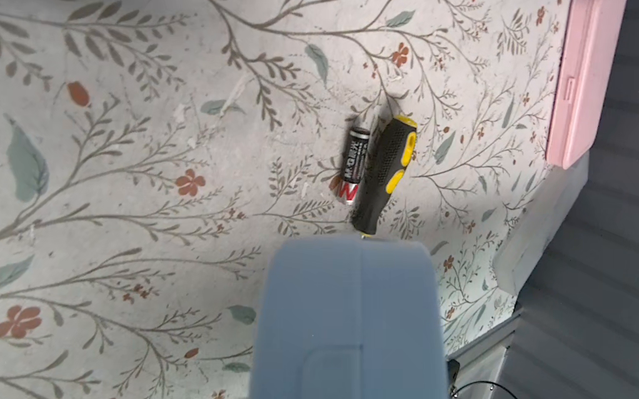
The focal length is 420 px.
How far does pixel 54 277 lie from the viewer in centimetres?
18.4

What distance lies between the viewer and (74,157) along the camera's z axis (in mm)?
173

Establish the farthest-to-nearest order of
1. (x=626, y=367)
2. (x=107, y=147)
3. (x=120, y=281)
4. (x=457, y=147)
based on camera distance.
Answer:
(x=626, y=367)
(x=457, y=147)
(x=120, y=281)
(x=107, y=147)

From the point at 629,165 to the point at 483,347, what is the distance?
308mm

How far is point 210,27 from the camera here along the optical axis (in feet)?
0.621

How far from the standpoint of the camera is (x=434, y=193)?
1.200 feet

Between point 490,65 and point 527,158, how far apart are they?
0.535 feet

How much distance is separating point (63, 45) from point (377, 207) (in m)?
0.197

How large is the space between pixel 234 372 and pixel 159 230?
0.115 meters

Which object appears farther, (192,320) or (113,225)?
(192,320)

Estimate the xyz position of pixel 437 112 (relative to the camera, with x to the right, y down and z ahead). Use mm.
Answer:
(94, -65, 327)

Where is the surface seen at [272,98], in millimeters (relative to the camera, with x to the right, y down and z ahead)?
(-25, -50, 223)

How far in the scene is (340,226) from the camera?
29.7 cm

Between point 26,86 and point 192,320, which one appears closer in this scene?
point 26,86

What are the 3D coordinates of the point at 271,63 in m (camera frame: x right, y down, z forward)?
(-0.024, -0.066, 0.216)

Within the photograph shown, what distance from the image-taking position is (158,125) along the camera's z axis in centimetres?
19.0

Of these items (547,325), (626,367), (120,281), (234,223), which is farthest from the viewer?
(547,325)

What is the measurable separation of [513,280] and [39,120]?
1.653 ft

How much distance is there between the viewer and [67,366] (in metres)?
0.202

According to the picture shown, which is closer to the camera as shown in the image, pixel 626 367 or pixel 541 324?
pixel 626 367

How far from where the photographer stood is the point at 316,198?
0.891ft

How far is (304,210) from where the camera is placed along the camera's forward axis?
26.8 centimetres

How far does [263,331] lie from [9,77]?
135mm
